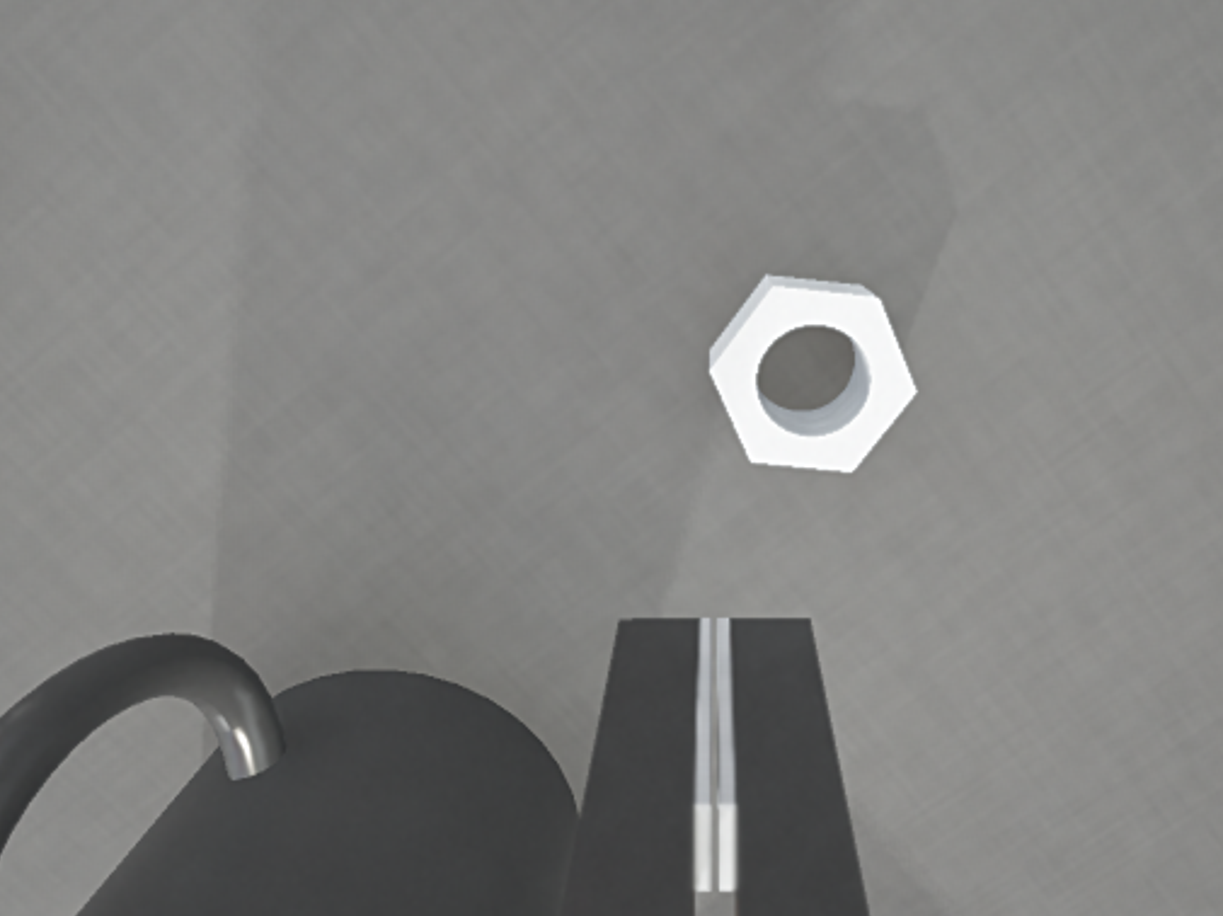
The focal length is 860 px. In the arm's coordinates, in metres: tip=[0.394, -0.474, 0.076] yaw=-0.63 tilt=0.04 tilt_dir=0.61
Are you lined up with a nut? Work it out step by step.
Nut: pixel (841, 418)
Spot straight below the gripper: (710, 485)
Offset right in the picture ≈ 0.024 m
Offset up in the picture ≈ 0.018 m
Picture right, in the arm's axes = (cos(yaw), sin(yaw)) = (cos(-0.63), sin(-0.63)) = (0.808, -0.589)
Picture up, in the arm's axes = (-sin(yaw), cos(yaw)) = (0.589, 0.808)
Move = offset right × picture right + offset up × picture up = 0.024 × (0.808, -0.589) + 0.018 × (0.589, 0.808) = (0.030, 0.000) m
Target = tip + move = (0.394, -0.474) + (0.030, 0.000) = (0.424, -0.474) m
Distance to move = √(0.030² + 0.000²) = 0.030 m
Lined up (within 0.02 m)? 0.030 ≥ 0.02, so no
